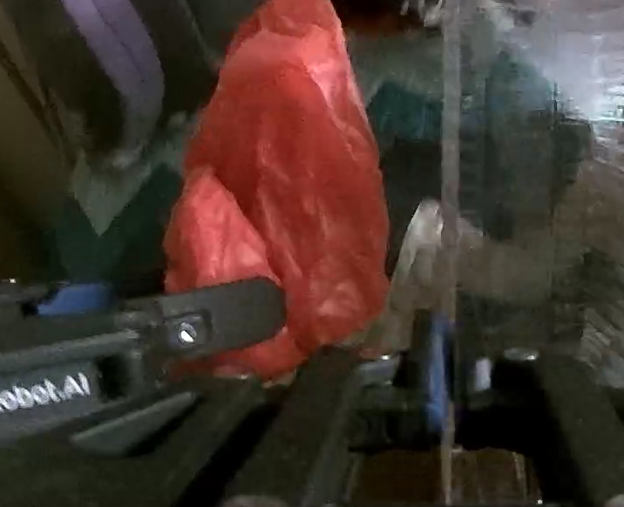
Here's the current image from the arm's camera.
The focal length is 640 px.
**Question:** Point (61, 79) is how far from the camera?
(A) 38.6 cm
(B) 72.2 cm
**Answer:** B

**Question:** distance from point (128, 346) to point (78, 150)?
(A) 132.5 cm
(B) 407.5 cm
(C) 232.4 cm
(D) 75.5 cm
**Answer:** D

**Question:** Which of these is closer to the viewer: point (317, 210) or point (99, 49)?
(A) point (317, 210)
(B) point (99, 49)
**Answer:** A

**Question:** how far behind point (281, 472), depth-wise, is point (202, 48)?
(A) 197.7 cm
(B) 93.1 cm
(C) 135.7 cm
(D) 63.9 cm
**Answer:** D

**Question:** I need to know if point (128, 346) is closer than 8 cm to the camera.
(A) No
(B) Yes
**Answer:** A

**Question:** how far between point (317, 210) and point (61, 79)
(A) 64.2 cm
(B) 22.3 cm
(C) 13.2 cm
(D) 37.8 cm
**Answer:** A

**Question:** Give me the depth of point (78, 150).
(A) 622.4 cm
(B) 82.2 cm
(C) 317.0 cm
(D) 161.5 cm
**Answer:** B

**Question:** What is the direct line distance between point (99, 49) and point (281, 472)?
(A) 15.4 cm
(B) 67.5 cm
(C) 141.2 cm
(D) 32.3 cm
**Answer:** B

